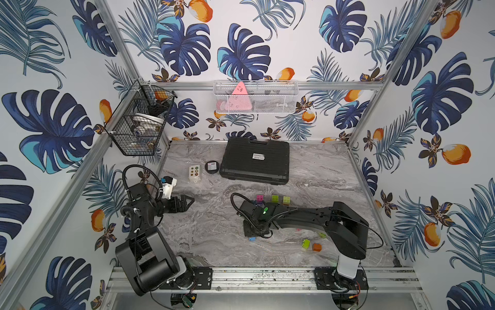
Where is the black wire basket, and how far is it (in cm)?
(137, 129), 84.7 cm
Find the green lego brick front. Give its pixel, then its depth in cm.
(306, 243), 82.6 cm
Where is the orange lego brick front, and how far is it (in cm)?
(316, 247), 83.7 cm
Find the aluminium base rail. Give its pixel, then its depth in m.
(266, 280), 0.764 m
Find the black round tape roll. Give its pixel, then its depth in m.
(212, 167), 1.090 m
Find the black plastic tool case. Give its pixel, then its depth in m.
(241, 156), 1.069 m
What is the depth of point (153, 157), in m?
1.13
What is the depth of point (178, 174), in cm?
108.3
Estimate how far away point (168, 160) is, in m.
1.16
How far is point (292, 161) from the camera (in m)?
1.15
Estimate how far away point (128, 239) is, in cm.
44.7
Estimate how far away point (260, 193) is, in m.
1.01
